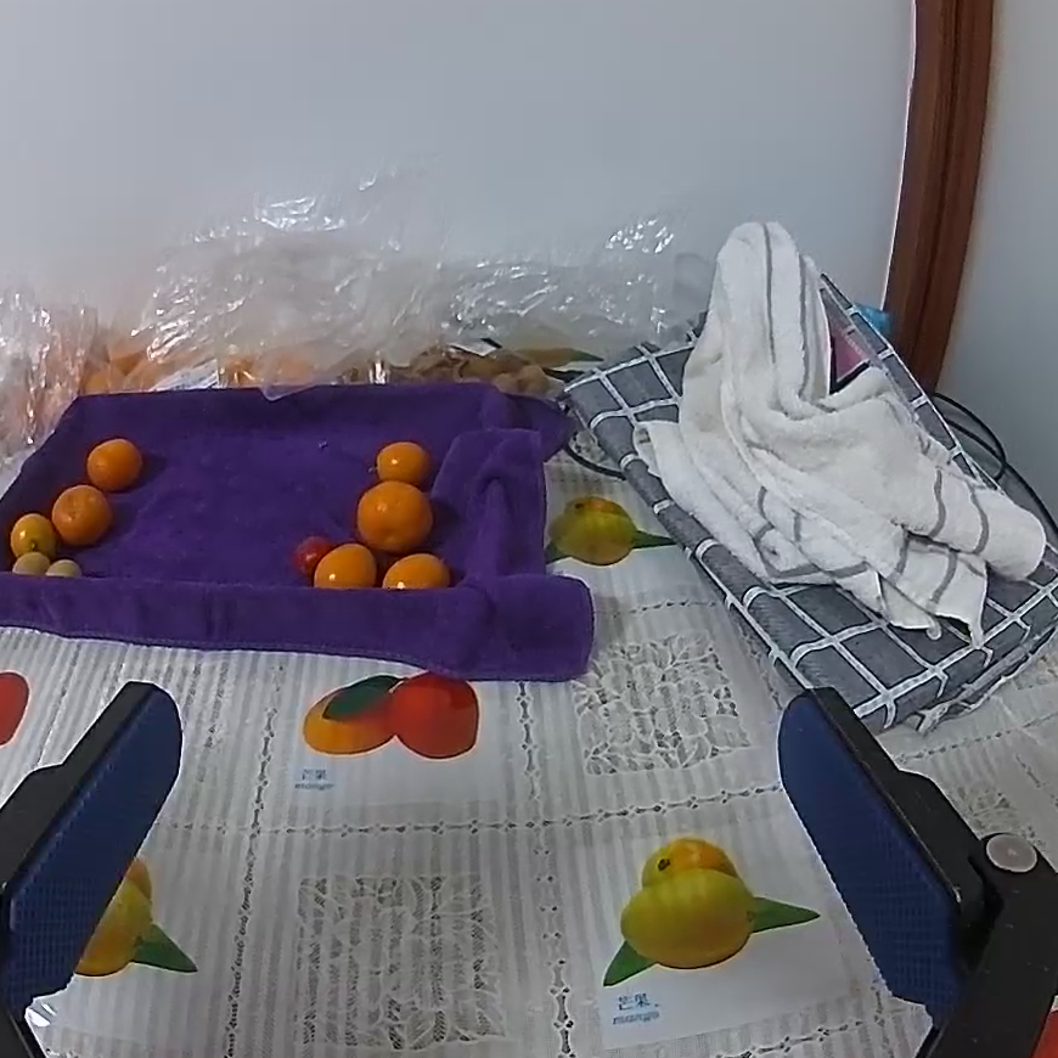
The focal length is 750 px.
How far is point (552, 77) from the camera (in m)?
0.529
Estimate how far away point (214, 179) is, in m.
0.557
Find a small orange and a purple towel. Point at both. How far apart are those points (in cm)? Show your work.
Small orange: at (394, 517), depth ≈ 41.4 cm
Purple towel: at (246, 473), depth ≈ 50.2 cm
Gap across the image ≈ 11.8 cm
Depth gap = 50.2 − 41.4 = 8.8 cm
Distance = √(gap across the image² + depth gap²) = √(11.8² + 8.8²) = 14.7 cm
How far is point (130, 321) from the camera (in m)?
0.590
